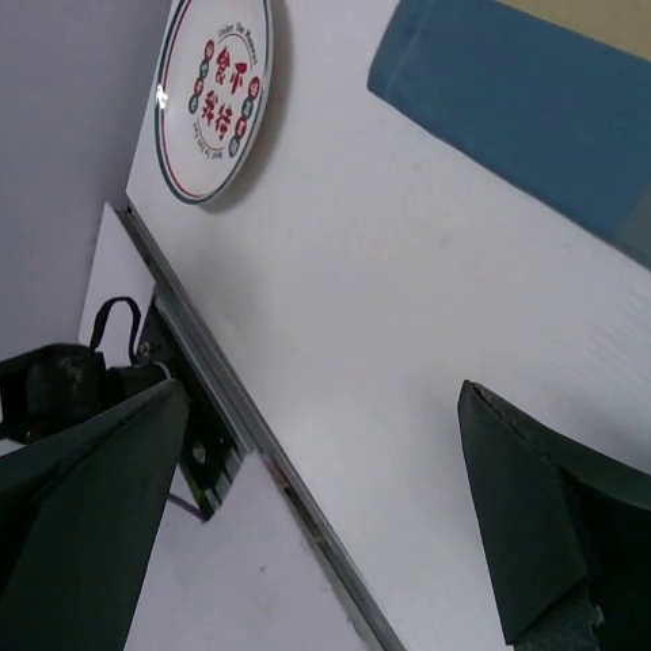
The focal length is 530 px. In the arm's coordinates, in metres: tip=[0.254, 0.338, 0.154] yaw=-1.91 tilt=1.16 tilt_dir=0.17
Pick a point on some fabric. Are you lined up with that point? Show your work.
Fabric: at (650, 155)
Going straight down, the gripper lands at: (556, 379)
Error right in the picture ≈ 0.043 m
Error up in the picture ≈ 0.091 m
Picture right, in the arm's axes = (cos(yaw), sin(yaw)) = (cos(-1.91), sin(-1.91)) = (-0.333, -0.943)
Picture up, in the arm's axes = (-sin(yaw), cos(yaw)) = (0.943, -0.333)
Move = error right * picture right + error up * picture up = 0.043 * (-0.333, -0.943) + 0.091 * (0.943, -0.333) = (0.071, -0.071) m
Target = tip + move = (0.254, 0.338) + (0.071, -0.071) = (0.325, 0.267) m
Length of the move = sqrt(0.071^2 + (-0.071)^2) = 0.100 m
Lined up (within 0.02 m)? 0.100 >= 0.02, so no
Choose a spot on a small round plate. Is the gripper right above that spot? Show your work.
Small round plate: at (216, 57)
Going straight down, the gripper lands at: (556, 379)
Error right in the picture ≈ -0.307 m
Error up in the picture ≈ 0.274 m
Picture right, in the arm's axes = (cos(yaw), sin(yaw)) = (cos(-1.91), sin(-1.91)) = (-0.333, -0.943)
Picture up, in the arm's axes = (-sin(yaw), cos(yaw)) = (0.943, -0.333)
Move = error right * picture right + error up * picture up = -0.307 * (-0.333, -0.943) + 0.274 * (0.943, -0.333) = (0.361, 0.198) m
Target = tip + move = (0.254, 0.338) + (0.361, 0.198) = (0.615, 0.536) m
Length of the move = sqrt(0.361^2 + 0.198^2) = 0.412 m
Lined up (within 0.02 m)? 0.412 >= 0.02, so no
